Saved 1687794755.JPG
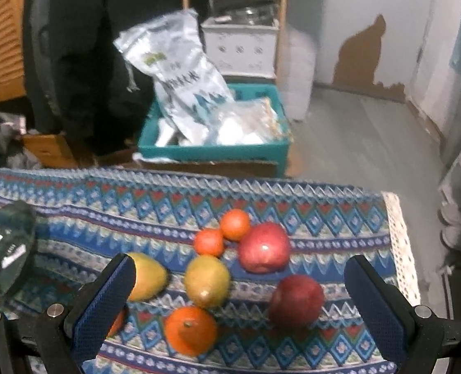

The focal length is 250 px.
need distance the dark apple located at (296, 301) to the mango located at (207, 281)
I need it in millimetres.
Around 107 millimeters, point to point.
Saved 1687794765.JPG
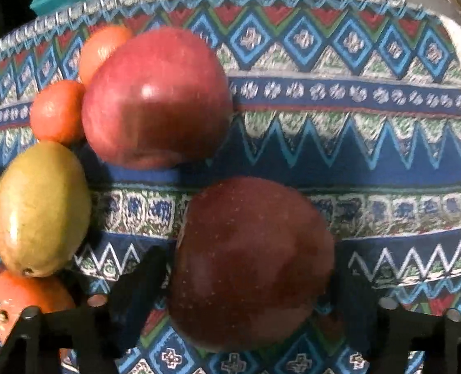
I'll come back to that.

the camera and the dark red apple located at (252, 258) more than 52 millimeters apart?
yes
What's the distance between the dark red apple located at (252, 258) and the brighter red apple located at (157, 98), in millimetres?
I'd say 65 millimeters.
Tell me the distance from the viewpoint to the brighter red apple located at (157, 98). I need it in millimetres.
85 millimeters from the camera.
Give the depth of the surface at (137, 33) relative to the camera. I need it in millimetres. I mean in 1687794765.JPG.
Looks like 159 millimeters.
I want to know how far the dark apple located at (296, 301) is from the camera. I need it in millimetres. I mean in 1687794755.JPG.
I'd say 265 millimeters.
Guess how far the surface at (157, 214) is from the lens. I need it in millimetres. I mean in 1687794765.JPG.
144 millimeters or so.
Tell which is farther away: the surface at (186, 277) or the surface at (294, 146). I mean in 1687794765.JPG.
The surface at (294, 146) is the more distant one.
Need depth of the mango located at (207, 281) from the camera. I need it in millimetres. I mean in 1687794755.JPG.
That's 288 millimeters.
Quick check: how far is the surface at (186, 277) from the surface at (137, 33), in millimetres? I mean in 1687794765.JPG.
I'd say 175 millimeters.
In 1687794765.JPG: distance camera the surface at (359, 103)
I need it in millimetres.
Estimated at 140 millimeters.
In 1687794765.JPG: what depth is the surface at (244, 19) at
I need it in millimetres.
About 153 millimeters from the camera.
